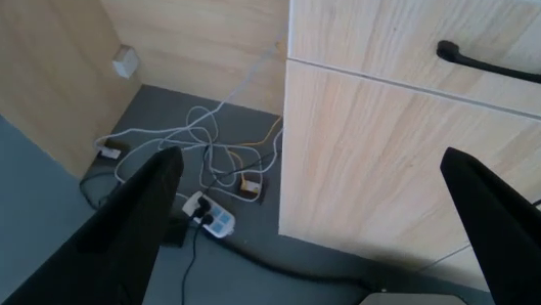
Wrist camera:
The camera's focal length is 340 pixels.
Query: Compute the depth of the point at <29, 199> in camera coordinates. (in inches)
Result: Looks like 42.0 inches.
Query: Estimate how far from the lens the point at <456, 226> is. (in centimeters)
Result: Somewhere near 63.9 centimeters.
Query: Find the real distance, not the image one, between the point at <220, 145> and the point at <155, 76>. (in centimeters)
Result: Approximately 34.1 centimeters.
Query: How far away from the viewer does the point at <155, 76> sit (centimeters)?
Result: 122.2 centimeters from the camera.
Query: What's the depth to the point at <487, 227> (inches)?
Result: Roughly 3.9 inches.
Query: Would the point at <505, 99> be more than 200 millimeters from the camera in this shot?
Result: Yes.
